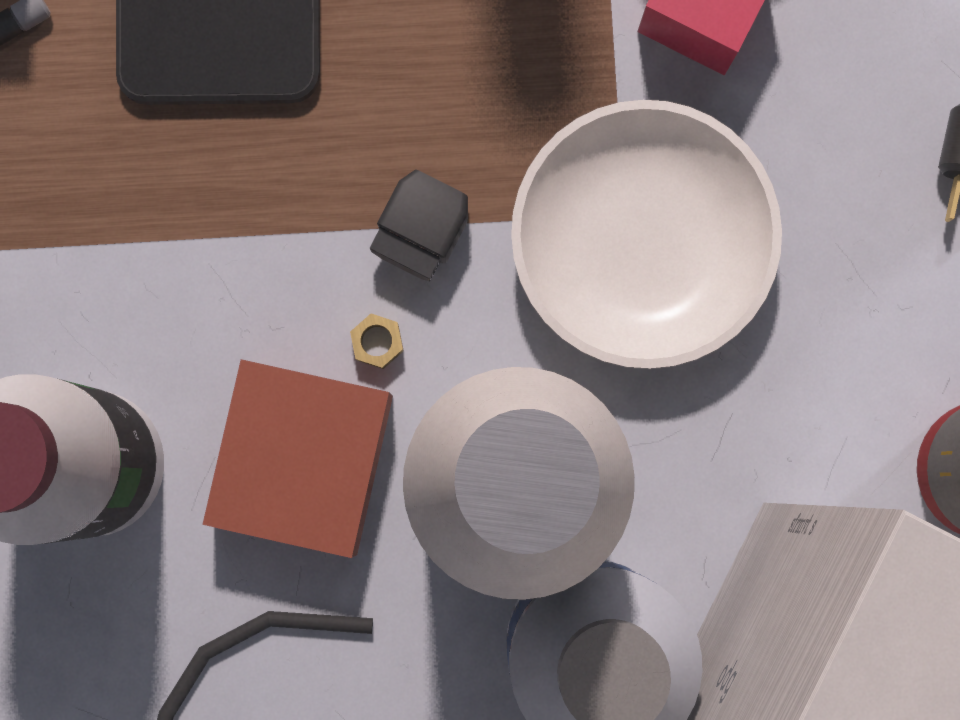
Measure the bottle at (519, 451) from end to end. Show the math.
True span: about 5.9 cm
Edges: (519, 367), (519, 598)
Span in the image = 598 - 367 = 231 px
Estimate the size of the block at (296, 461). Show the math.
True span: about 5.4 cm
Edges: (279, 541), (316, 376)
Span in the image = sqrt((316 - 279)^2 + (541 - 376)^2) = 169 px
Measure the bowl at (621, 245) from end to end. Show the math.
True span: about 8.8 cm
Edges: (526, 293), (766, 174)
Span in the image = sqrt((766 - 526)^2 + (293 - 174)^2) = 268 px
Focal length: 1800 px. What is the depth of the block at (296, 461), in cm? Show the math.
Depth = focal length * true span / span in the image = 1800 * 5.4 / 169 = 57.5 cm
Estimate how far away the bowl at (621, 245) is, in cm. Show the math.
Depth = focal length * true span / span in the image = 1800 * 8.8 / 268 = 59.1 cm
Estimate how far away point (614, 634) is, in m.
0.482
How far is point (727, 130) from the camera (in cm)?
58.9
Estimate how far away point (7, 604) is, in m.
0.599
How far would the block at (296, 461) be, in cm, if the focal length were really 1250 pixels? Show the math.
Depth = focal length * true span / span in the image = 1250 * 5.4 / 169 = 39.9 cm
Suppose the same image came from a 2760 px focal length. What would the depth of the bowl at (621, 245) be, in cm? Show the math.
Depth = focal length * true span / span in the image = 2760 * 8.8 / 268 = 90.6 cm
